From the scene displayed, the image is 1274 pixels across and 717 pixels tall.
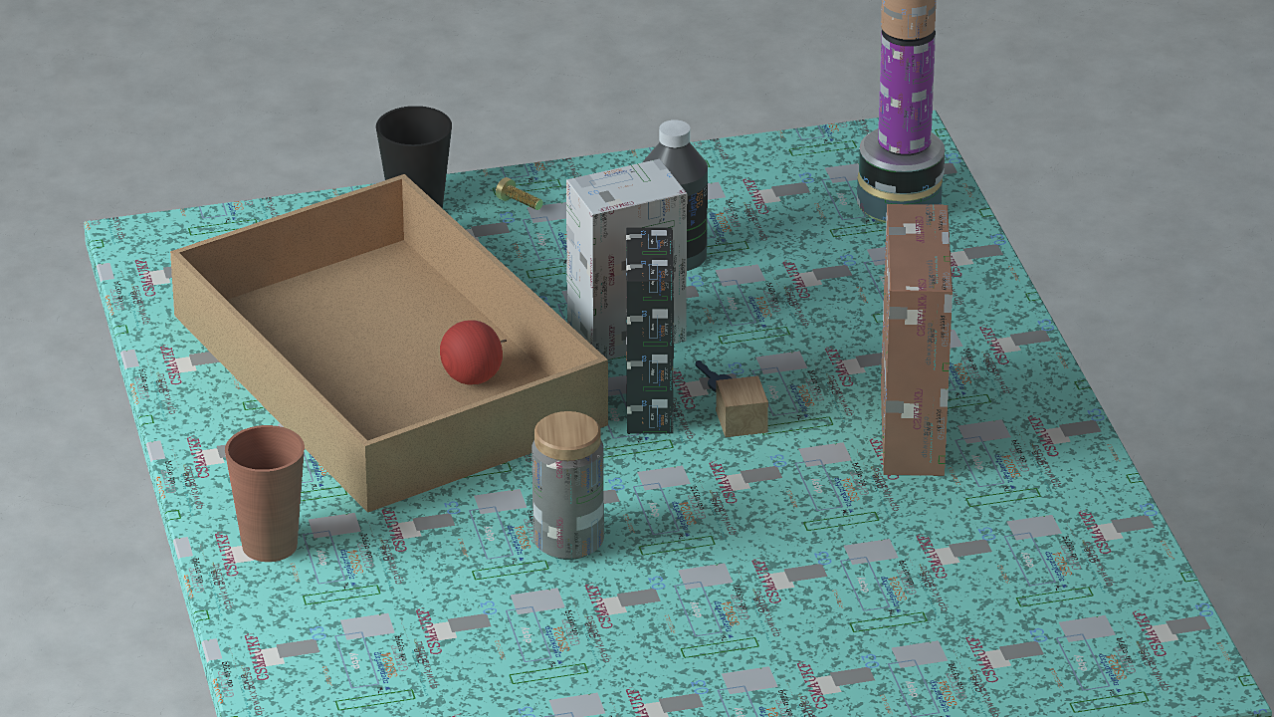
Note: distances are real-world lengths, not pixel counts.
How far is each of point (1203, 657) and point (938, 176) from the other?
743 millimetres

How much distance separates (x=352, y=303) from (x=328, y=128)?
5.468 ft

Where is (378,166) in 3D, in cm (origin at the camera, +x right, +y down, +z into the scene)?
(-33.4, -24.8, 637.1)

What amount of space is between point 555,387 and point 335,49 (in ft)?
6.914

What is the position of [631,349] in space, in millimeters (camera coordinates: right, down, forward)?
(-5, -9, 4572)

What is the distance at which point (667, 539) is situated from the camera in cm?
449.2

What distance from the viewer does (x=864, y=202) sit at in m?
4.928

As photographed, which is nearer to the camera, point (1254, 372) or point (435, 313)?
point (435, 313)

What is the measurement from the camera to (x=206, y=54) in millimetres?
6602

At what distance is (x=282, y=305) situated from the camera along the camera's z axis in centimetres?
480.0

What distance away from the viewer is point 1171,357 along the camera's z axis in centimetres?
601.5

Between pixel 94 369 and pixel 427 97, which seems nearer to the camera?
pixel 94 369

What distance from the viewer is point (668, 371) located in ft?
15.049

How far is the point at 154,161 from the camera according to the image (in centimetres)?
638.1

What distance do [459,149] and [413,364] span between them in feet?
5.613

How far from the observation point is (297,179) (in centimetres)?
634.5

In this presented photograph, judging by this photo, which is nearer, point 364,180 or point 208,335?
point 208,335
